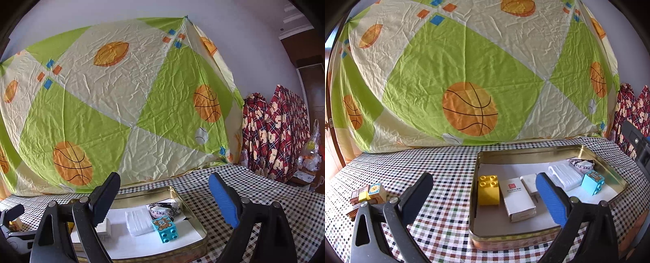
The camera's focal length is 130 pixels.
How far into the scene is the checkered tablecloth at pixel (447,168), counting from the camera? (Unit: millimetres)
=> 306 millimeters
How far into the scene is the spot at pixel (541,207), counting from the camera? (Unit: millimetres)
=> 167 millimeters
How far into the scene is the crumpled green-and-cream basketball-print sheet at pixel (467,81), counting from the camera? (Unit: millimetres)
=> 309 millimeters
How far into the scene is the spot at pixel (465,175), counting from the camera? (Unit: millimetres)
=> 275 millimeters
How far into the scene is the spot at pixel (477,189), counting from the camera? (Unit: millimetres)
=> 185 millimeters
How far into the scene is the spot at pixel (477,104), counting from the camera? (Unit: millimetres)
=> 334 millimeters
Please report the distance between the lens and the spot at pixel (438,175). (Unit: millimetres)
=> 275 millimeters
